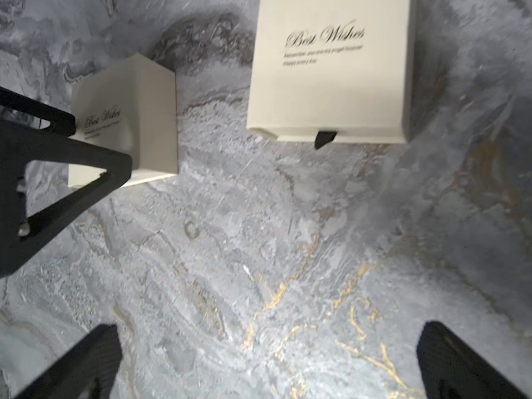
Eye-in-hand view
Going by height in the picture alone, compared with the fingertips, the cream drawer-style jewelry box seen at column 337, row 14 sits higher.
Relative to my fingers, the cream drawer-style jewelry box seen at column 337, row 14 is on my right.
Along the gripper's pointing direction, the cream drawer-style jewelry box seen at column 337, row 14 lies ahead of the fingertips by 10.6 centimetres.
